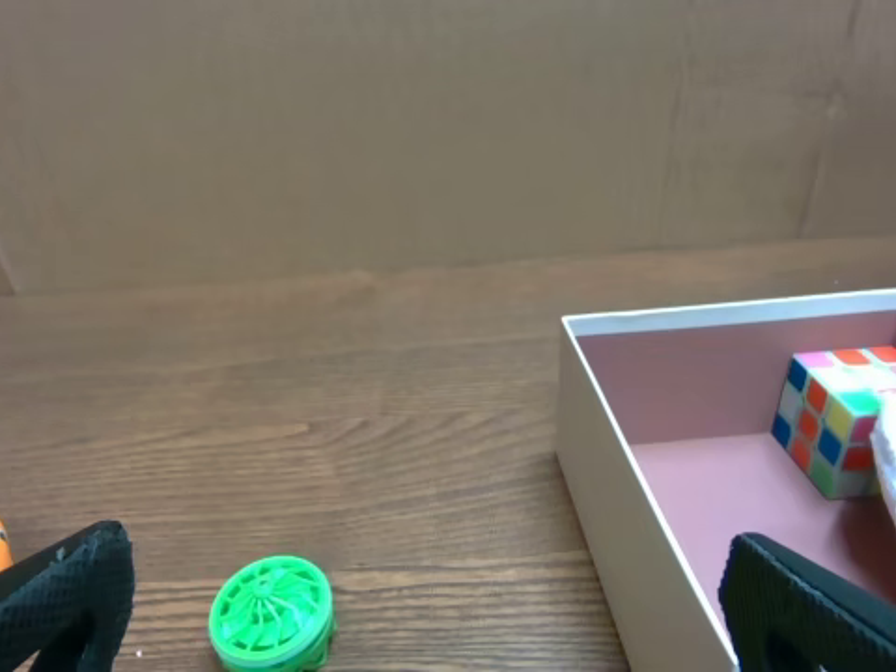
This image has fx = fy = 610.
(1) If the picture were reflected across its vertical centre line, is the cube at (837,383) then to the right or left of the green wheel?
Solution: Left.
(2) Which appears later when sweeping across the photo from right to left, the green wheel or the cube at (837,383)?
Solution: The green wheel.
